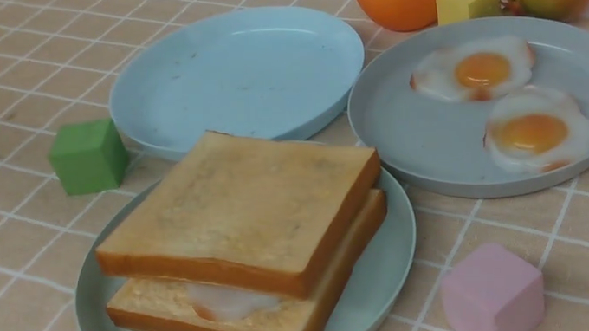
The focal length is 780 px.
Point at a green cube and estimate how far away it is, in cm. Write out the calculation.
Pixel: (89, 159)
Edges: (50, 163), (125, 151)
Apparent size = sqrt((125 - 50)^2 + (163 - 151)^2) = 76 px
Real size: about 4.7 cm
Depth = focal length * real size / apparent size = 780 * 4.7 / 76 = 48.2 cm
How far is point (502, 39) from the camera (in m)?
0.568
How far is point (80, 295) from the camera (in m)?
0.420
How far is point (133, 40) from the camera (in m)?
0.671
